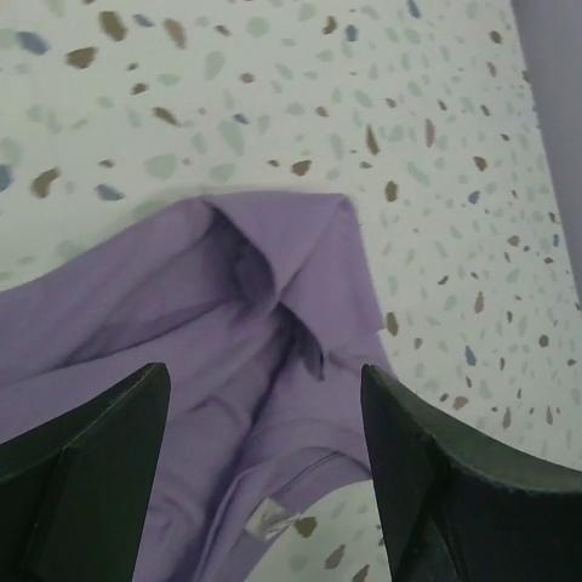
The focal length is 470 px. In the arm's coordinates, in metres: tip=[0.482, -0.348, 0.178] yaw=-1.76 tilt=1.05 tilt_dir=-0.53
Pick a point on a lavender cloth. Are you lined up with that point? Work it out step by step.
Lavender cloth: at (241, 291)
Spot straight below the gripper: (140, 361)
Offset right in the picture ≈ 0.065 m
Offset up in the picture ≈ 0.046 m
Picture right, in the arm's axes = (cos(yaw), sin(yaw)) = (cos(-1.76), sin(-1.76)) = (-0.188, -0.982)
Picture up, in the arm's axes = (-sin(yaw), cos(yaw)) = (0.982, -0.188)
Move = offset right × picture right + offset up × picture up = 0.065 × (-0.188, -0.982) + 0.046 × (0.982, -0.188) = (0.033, -0.072) m
Goal = tip + move = (0.482, -0.348) + (0.033, -0.072) = (0.515, -0.420) m
Distance to move = √(0.033² + (-0.072)²) = 0.079 m
Lined up (within 0.02 m)? 0.079 ≥ 0.02, so no
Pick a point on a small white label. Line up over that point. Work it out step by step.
Small white label: at (269, 520)
Spot straight below the gripper: (140, 361)
Offset right in the picture ≈ 0.092 m
Offset up in the picture ≈ -0.111 m
Picture right, in the arm's axes = (cos(yaw), sin(yaw)) = (cos(-1.76), sin(-1.76)) = (-0.188, -0.982)
Picture up, in the arm's axes = (-sin(yaw), cos(yaw)) = (0.982, -0.188)
Move = offset right × picture right + offset up × picture up = 0.092 × (-0.188, -0.982) + (-0.111) × (0.982, -0.188) = (-0.126, -0.069) m
Goal = tip + move = (0.482, -0.348) + (-0.126, -0.069) = (0.356, -0.417) m
Distance to move = √((-0.126)² + (-0.069)²) = 0.144 m
Lined up to begin with (within 0.02 m)? 0.144 ≥ 0.02, so no
